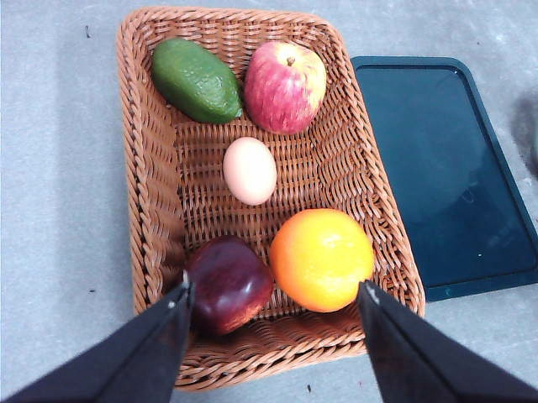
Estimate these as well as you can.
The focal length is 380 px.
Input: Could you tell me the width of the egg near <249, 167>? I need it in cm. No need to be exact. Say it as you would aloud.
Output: four centimetres
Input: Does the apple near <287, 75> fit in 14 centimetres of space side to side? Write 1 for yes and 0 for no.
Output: 1
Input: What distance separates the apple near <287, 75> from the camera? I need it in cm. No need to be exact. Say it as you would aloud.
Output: thirty centimetres
